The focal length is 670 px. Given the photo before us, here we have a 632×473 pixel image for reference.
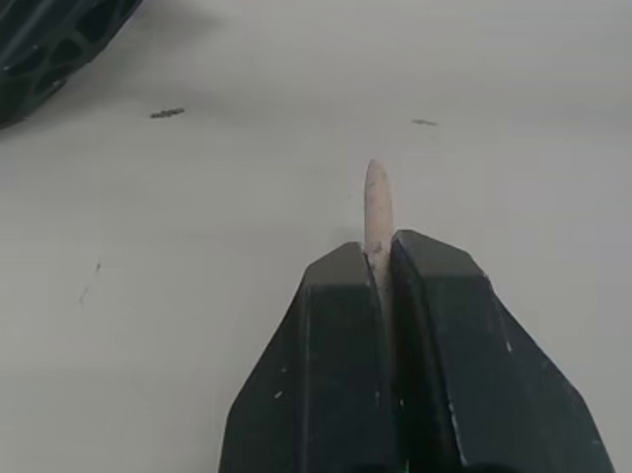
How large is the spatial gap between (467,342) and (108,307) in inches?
2.79

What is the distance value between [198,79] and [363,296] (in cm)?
10.0

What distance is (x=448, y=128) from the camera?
0.485 feet

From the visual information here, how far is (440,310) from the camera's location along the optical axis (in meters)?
0.072

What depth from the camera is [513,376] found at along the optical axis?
66 mm

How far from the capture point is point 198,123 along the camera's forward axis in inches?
5.89

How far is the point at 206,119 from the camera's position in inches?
5.90

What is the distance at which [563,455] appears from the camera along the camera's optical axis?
61 mm

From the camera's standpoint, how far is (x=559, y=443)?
6.2 cm

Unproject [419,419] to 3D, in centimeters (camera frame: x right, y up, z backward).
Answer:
(1.1, -1.8, -6.9)

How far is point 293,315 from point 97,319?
0.176 ft

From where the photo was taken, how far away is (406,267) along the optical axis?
0.082 m

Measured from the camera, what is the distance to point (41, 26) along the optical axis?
134mm

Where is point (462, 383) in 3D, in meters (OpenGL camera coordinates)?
(0.014, -0.014, -0.064)

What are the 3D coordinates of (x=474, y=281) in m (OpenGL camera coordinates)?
(0.018, -0.005, -0.076)

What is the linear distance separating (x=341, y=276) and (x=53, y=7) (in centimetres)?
9.4
